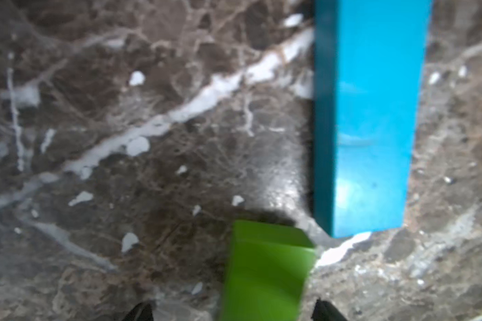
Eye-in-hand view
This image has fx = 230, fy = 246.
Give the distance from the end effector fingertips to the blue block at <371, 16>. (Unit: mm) 107
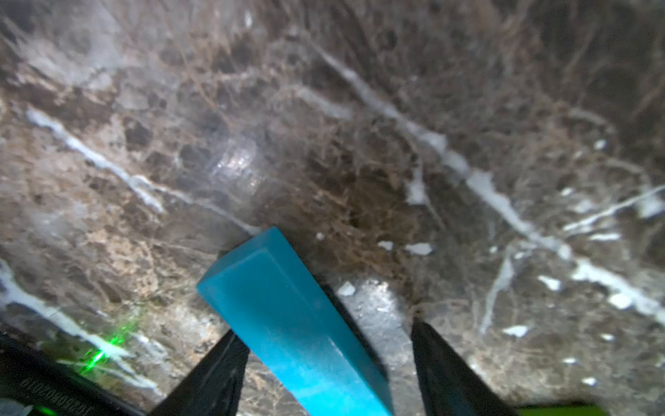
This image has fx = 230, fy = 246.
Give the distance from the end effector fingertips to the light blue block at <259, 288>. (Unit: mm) 40
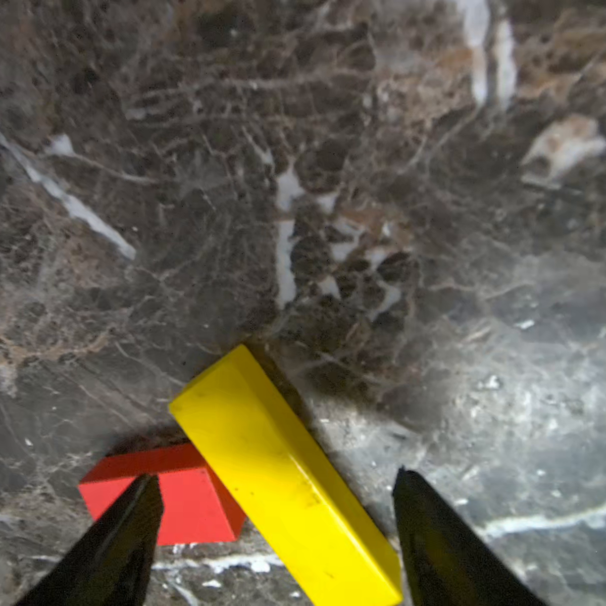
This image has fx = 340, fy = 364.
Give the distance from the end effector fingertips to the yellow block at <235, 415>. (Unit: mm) 21
